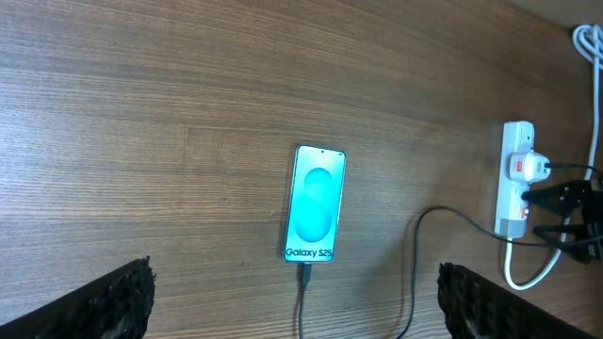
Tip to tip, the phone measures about fifteen centimetres.
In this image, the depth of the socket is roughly fifty-three centimetres.
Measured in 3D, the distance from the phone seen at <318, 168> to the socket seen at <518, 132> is thirty-nine centimetres.
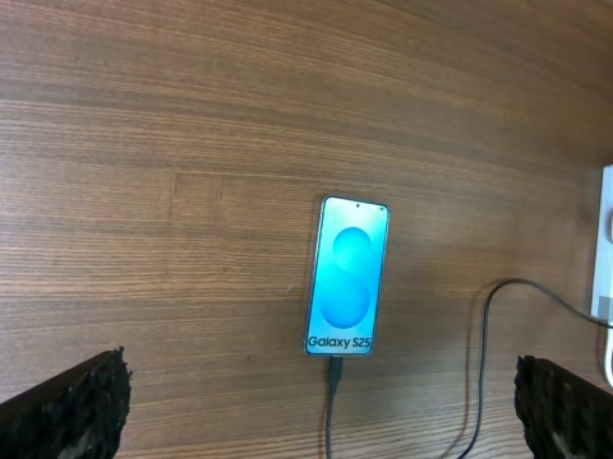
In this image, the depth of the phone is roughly thirty-nine centimetres.
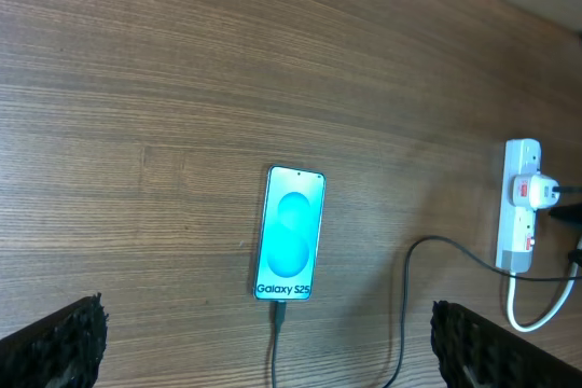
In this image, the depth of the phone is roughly thirty-nine centimetres.
